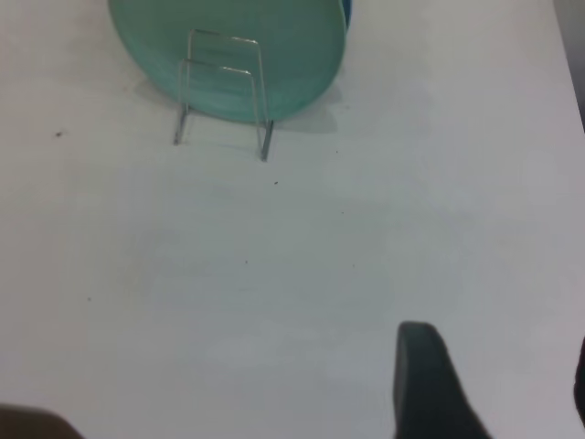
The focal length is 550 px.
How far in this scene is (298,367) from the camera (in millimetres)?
426

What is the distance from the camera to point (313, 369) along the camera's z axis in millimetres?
426

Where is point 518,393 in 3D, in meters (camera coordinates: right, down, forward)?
(0.176, 0.129, 0.428)

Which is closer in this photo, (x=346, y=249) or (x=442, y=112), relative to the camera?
(x=346, y=249)

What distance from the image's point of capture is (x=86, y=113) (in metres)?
0.542

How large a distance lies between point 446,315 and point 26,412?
1.066 ft

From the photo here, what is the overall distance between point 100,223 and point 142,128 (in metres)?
0.110

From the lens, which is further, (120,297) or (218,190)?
(218,190)

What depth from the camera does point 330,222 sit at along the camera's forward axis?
496 mm

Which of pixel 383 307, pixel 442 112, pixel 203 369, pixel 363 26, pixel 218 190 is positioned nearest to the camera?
pixel 203 369

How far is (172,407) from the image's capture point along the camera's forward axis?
40.4cm

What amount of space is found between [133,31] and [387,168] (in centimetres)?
26.2

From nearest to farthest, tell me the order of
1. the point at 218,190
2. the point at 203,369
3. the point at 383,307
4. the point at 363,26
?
the point at 203,369 → the point at 383,307 → the point at 218,190 → the point at 363,26

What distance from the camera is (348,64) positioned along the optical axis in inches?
23.71

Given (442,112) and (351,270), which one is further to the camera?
(442,112)

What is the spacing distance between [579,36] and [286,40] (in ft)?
1.376

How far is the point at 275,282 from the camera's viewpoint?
462mm

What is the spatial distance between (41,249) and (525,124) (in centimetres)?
47.5

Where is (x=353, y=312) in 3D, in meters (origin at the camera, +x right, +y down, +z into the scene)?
(0.053, 0.072, 0.453)

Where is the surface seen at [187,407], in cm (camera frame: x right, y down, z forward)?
(-7.2, 13.3, 40.5)

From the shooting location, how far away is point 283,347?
1.422 ft

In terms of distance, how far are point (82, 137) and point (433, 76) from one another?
366mm

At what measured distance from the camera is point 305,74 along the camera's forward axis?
0.507 m
